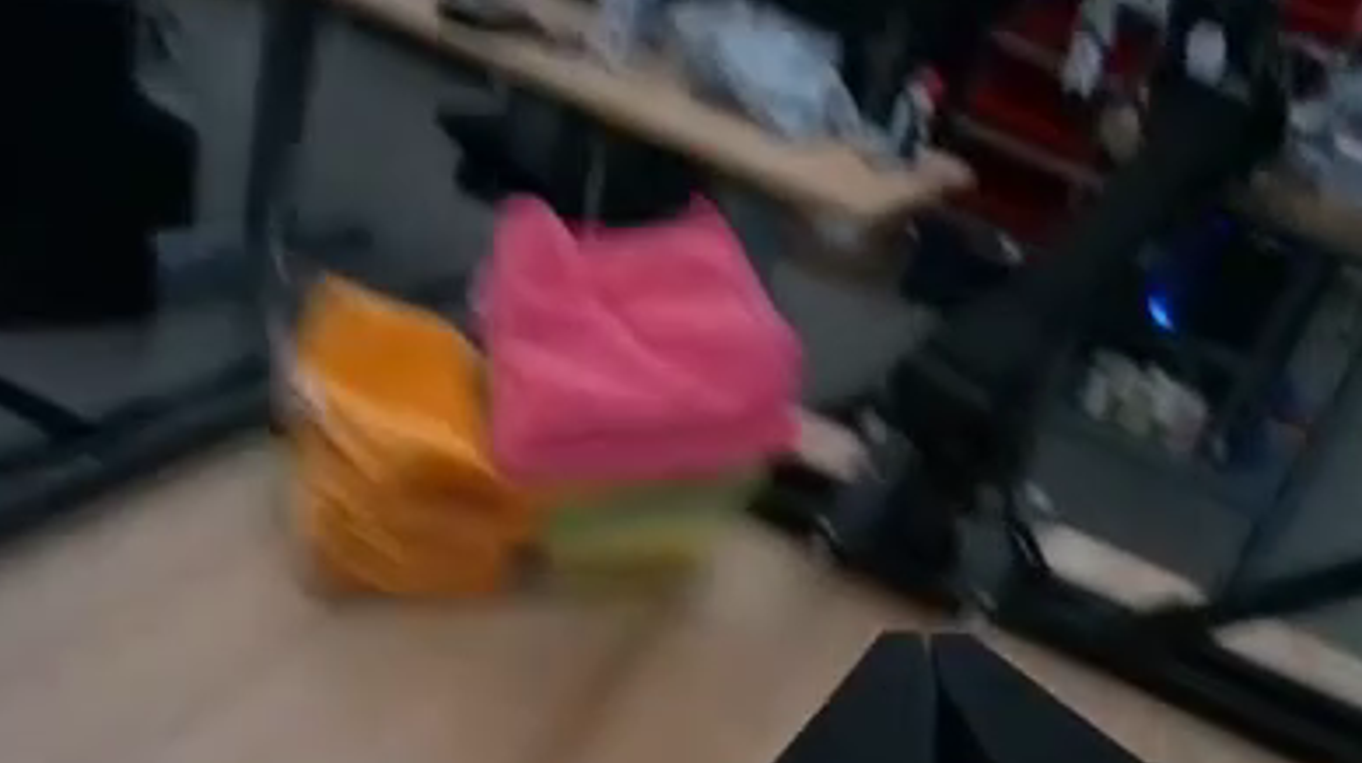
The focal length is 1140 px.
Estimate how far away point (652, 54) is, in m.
2.991
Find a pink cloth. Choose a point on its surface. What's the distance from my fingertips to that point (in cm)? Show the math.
Where the fingertips would meet: at (944, 702), depth ≈ 11.0 cm
Pink cloth: at (631, 323), depth ≈ 62.8 cm
Forward = object depth − fingertip depth = 62.8 − 11.0 = 51.8 cm
Right of the fingertips ≈ -12.5 cm
Down from the fingertips ≈ -11.9 cm
Total distance = √(forward² + right² + down²) = √(51.8² + (-12.5)² + (-11.9)²) = 54.6 cm
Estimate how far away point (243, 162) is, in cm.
307.3
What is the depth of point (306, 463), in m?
0.547
